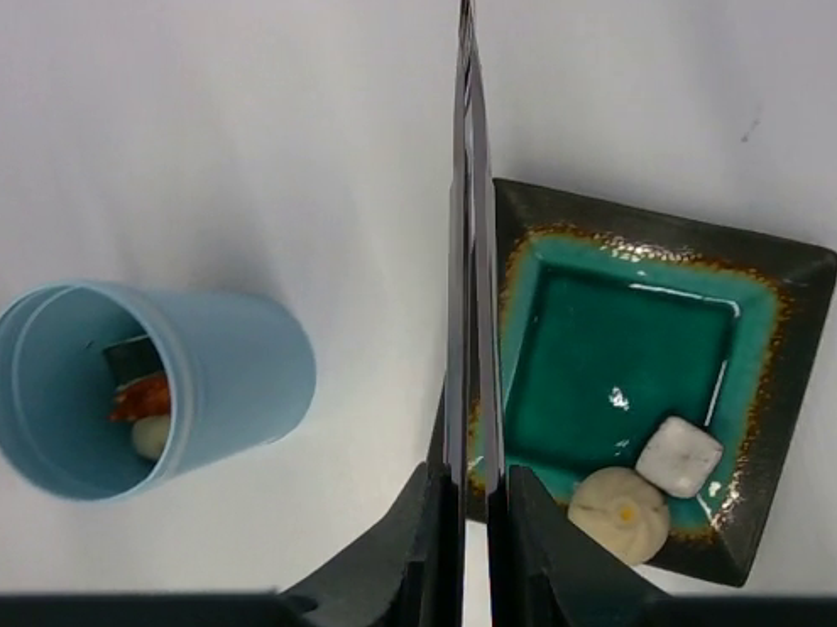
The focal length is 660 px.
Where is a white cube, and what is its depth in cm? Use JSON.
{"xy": [678, 457], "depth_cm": 38.3}
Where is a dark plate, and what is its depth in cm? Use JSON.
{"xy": [641, 316], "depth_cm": 40.1}
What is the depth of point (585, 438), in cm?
41.3
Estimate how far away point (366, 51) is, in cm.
41.8
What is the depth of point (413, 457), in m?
0.442
